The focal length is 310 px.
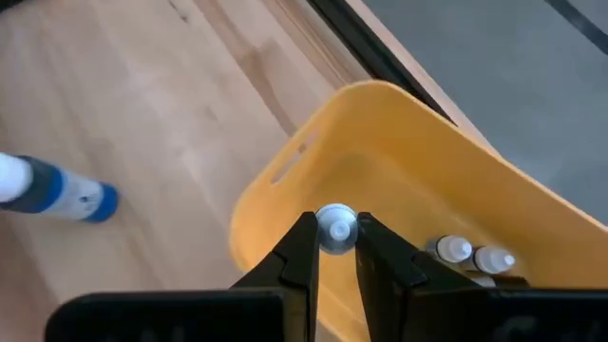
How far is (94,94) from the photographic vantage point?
0.944 feet

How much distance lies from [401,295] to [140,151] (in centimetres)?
27.2

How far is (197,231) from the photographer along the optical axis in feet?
0.822

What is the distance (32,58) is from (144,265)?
0.241 meters

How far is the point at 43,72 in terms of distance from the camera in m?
0.296

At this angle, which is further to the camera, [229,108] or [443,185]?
[229,108]

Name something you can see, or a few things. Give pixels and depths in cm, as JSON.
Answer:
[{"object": "small white-capped food coloring bottle", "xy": [334, 228], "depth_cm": 9.7}, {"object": "yellow bin", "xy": [399, 124], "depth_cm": 21.4}]

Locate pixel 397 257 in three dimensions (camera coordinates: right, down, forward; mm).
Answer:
(20, 20, 71)

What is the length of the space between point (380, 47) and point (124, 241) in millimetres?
276

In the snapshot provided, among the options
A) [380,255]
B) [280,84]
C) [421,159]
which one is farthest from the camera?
[280,84]

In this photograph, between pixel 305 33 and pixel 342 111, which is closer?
pixel 342 111

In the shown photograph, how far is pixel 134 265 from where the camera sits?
0.802 feet

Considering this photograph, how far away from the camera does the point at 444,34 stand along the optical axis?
1.264 metres

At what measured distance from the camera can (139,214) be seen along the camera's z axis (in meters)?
0.256

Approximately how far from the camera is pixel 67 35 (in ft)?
1.007

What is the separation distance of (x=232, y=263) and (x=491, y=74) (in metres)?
1.327

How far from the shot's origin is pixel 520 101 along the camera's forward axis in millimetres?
1177

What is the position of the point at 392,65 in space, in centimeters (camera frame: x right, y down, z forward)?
(7.5, -9.6, 27.5)
